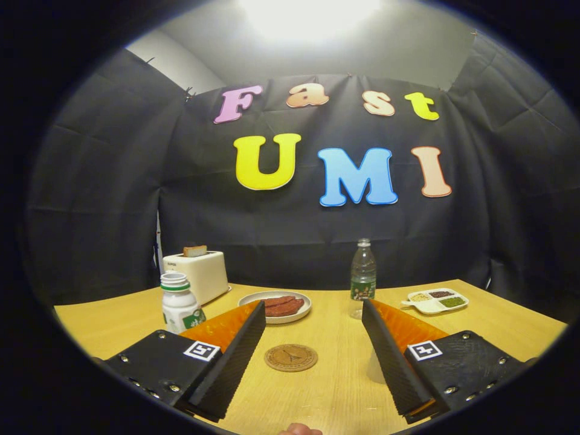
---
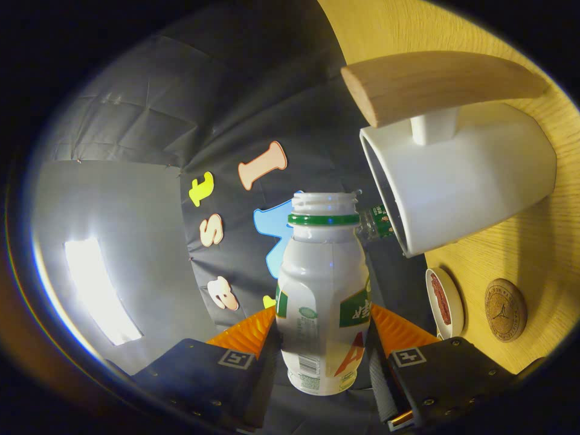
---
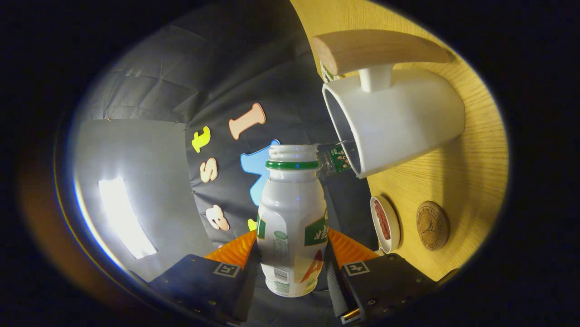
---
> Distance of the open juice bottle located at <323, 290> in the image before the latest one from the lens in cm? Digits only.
8.6
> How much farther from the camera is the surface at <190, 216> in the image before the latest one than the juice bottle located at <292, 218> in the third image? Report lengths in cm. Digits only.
122.4
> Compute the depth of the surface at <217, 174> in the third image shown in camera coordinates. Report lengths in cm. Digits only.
103.4
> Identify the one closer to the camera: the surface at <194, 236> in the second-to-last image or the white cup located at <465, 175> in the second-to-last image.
white cup located at <465, 175> in the second-to-last image
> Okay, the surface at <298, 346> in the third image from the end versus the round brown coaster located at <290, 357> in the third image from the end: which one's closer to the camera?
round brown coaster located at <290, 357> in the third image from the end
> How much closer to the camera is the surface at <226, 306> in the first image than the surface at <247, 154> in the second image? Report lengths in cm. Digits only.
59.1
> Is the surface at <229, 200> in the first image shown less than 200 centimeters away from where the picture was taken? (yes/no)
yes
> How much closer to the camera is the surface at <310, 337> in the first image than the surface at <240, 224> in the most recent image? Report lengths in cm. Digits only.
61.6
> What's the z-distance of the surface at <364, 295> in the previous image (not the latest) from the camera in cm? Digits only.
9.1
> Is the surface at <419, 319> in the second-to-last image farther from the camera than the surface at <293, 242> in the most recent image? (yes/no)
yes
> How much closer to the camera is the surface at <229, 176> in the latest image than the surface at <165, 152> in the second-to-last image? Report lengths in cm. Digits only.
27.4
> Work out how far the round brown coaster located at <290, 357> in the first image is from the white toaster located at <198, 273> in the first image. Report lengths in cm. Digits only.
36.9
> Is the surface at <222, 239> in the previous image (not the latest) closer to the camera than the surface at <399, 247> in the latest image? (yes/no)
no
